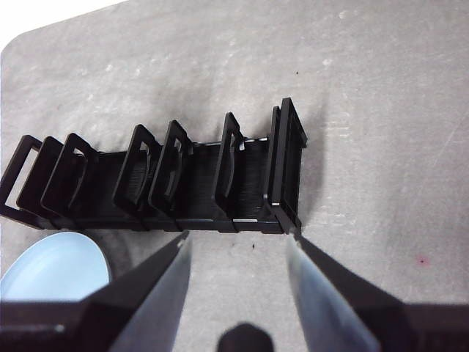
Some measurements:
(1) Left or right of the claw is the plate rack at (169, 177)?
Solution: The answer is left.
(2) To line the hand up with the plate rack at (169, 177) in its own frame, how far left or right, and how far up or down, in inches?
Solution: It's 3.3 in to the left and 2.8 in down in the gripper's frame.
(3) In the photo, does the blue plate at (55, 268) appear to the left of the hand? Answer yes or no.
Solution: yes
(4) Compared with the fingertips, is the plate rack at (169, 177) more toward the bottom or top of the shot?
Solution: The plate rack at (169, 177) is closer to the top edge than the fingertips.
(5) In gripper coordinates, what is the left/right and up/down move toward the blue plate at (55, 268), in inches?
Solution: The alignment correction needed for the blue plate at (55, 268) in gripper coordinates is 9.8 in to the left and 8.1 in down.
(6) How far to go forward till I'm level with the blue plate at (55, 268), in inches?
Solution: 10.1 in along the approach axis.
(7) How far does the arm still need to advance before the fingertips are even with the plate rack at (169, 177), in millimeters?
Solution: About 248 mm, forward only.
